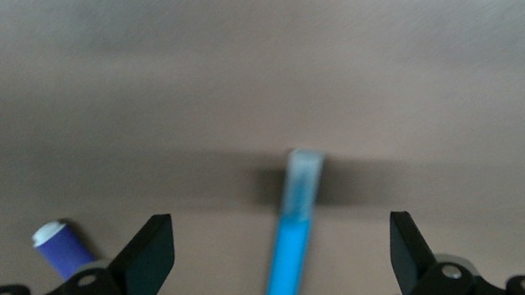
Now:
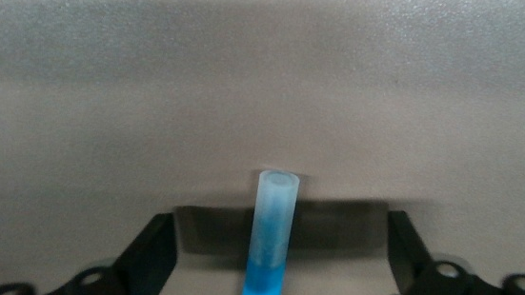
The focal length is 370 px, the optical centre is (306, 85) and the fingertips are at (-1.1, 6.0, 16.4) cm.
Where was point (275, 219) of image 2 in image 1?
[304, 184]
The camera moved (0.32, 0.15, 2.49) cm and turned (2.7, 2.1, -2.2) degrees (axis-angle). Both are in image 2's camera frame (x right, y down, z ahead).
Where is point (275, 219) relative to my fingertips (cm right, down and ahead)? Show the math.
Same point in image 1: (304, 184)
Lens distortion: small
With the camera's turn undone = (304, 184) rotated by (-2.7, -2.1, 2.2) degrees = (286, 203)
Shift in y = 203 - 219 = -16 px
Pixels from centre = 203 - 85 = 118 px
Depth = (focal length * move down - pixels from centre * move ahead) / shift = (370 * 0.15 - 118 * 2.49) / (-16) = (55.5 - 293.82) / (-16) = -238.32 / (-16) = 14.9 cm
Right of the camera = (x - centre x) * depth / focal length = (275 - 306) * 14.9 / 370 = -1.2 cm
Down from the camera = (y - centre y) * depth / focal length = (219 - 85) * 14.9 / 370 = 5.4 cm
From the fingertips = (right, down, depth) - fingertips = (-1.2, 5.4, 14.9) - (-1.1, 6.0, 16.4) = (-0.1, -0.6, -1.5) cm
Between the fingers? yes
